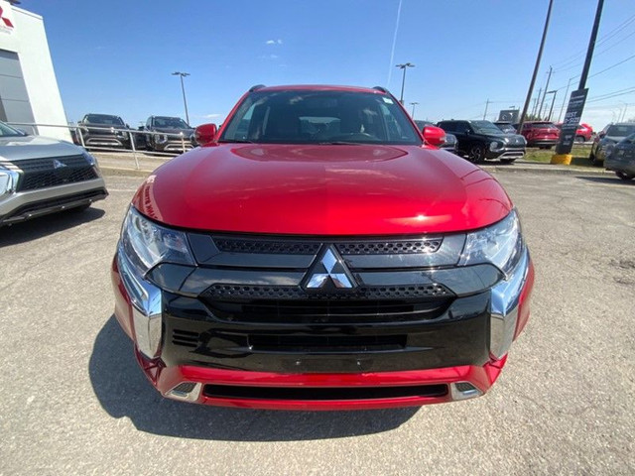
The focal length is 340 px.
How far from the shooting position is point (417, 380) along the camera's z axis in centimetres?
133

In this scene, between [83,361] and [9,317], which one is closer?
[83,361]

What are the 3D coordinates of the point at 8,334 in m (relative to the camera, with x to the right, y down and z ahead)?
(-2.10, 0.66, 2.31)

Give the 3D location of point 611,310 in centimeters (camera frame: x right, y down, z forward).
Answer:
(237, 59, 273)

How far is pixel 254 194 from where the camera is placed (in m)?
1.38

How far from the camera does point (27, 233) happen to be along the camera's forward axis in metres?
4.23

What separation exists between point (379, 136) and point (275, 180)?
4.37 feet

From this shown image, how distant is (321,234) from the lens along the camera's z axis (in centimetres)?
125

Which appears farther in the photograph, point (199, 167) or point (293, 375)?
point (199, 167)

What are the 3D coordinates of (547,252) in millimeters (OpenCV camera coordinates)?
(2698, 169, 3982)

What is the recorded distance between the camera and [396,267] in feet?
4.13

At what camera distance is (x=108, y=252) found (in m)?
3.66

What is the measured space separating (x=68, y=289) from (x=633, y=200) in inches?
383

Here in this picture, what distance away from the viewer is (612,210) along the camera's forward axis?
242 inches

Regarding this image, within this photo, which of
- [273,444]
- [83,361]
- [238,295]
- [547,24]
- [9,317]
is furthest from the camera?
[547,24]

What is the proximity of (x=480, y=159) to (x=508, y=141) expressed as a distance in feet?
3.57

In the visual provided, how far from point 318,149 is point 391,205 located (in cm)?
93

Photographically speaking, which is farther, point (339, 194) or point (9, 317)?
point (9, 317)

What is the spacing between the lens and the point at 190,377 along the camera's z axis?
1329 mm

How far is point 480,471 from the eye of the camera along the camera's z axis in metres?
1.47

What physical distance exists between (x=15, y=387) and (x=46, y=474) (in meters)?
0.70

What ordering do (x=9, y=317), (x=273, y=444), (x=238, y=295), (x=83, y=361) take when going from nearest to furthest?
(x=238, y=295) → (x=273, y=444) → (x=83, y=361) → (x=9, y=317)

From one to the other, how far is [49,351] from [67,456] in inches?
36.2
